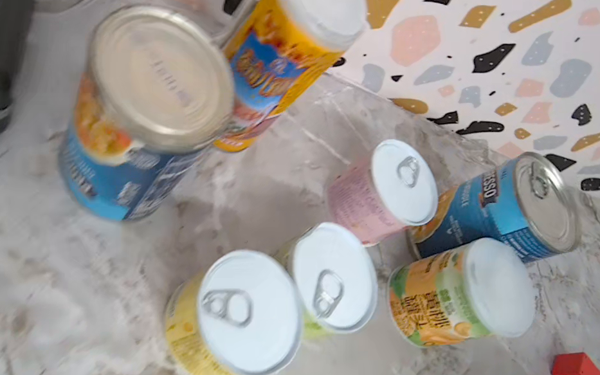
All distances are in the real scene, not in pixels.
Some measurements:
As the crow flies, point (593, 164) to point (254, 150) is 21.9 in.
As the crow flies, point (170, 199) to point (13, 246) is 4.7 in.
As the crow flies, point (550, 136) to point (597, 269) is 7.2 in.
Of the two, point (13, 246) and point (254, 150), the one nearest the camera is point (13, 246).
From the viewpoint of this photo, point (597, 269) is 27.0 in away.
The camera depth at point (550, 136) is 26.4 in.
